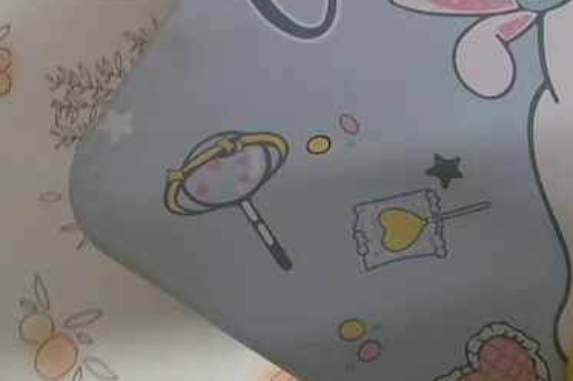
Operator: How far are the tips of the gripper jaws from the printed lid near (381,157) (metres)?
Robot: 0.037 metres
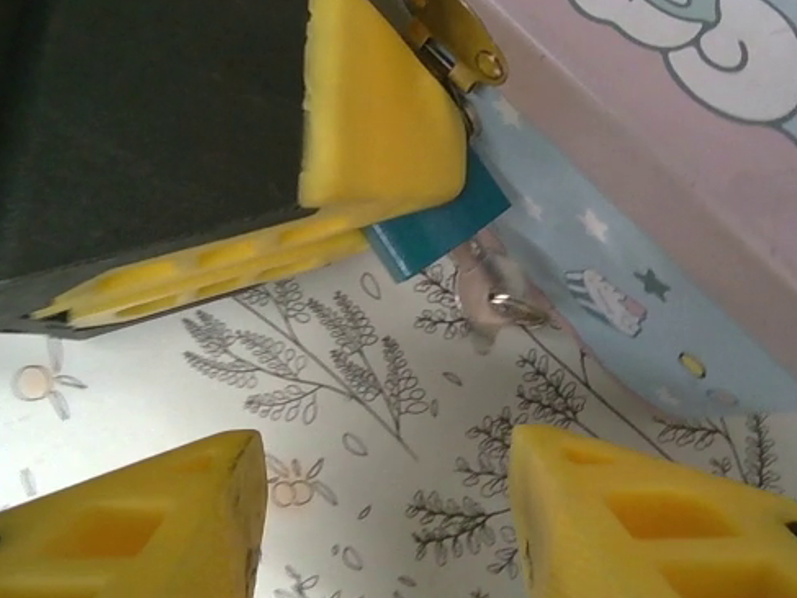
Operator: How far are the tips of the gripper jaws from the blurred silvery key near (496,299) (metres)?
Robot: 0.069 metres
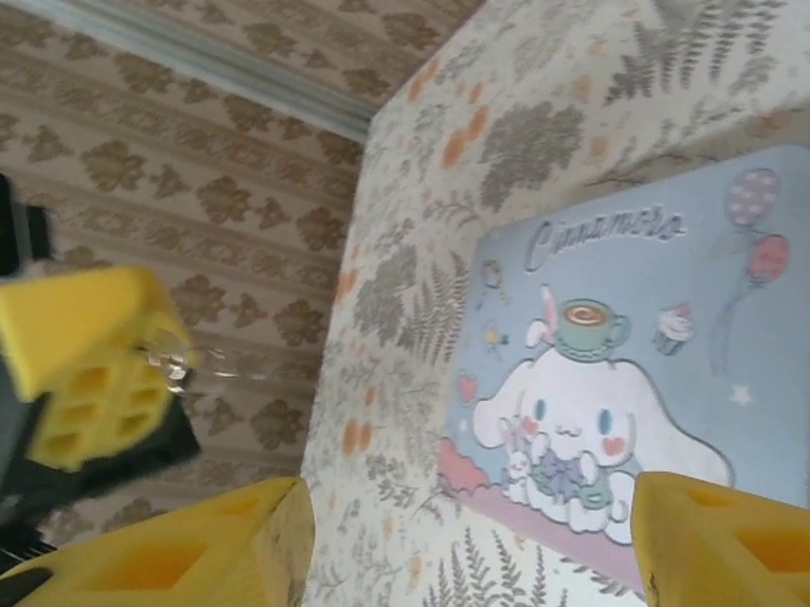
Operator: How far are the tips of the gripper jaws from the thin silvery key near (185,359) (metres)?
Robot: 0.124 metres
